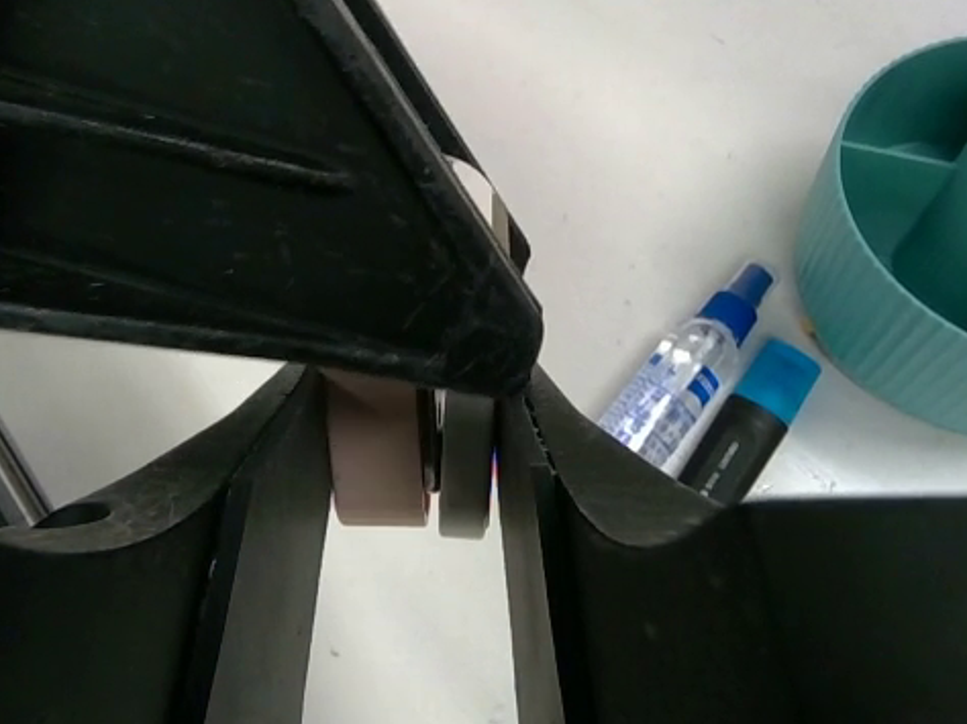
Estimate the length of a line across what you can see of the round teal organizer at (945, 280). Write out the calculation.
Physical size ≈ 15.3 cm
Opposite edges: (944, 43), (944, 425)
Size in pixels = 425 - 43 = 382 px
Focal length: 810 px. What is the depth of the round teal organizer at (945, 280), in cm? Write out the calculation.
Distance from the camera = focal length * physical size / size in pixels = 810 * 15.3 / 382 = 32.4 cm
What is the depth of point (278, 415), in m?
0.105
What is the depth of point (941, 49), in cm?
32.3
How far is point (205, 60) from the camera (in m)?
0.094
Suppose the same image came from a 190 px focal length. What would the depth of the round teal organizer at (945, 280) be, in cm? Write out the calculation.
Distance from the camera = focal length * physical size / size in pixels = 190 * 15.3 / 382 = 7.6 cm
